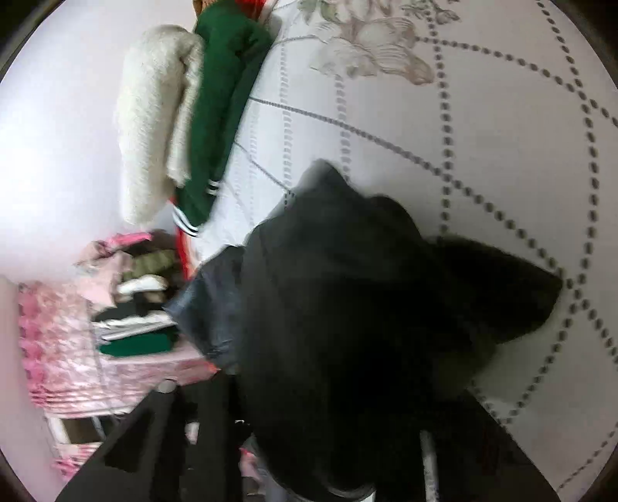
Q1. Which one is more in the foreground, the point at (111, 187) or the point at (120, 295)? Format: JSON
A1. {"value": "point at (111, 187)"}

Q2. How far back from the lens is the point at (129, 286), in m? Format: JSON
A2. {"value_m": 1.37}

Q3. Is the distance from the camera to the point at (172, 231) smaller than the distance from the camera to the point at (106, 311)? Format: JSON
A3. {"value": false}

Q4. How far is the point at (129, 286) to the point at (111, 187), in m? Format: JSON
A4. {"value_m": 0.72}

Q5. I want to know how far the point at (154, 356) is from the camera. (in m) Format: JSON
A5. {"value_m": 1.37}

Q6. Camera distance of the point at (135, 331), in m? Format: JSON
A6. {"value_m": 1.36}

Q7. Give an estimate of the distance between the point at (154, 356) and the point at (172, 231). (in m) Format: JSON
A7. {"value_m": 1.03}

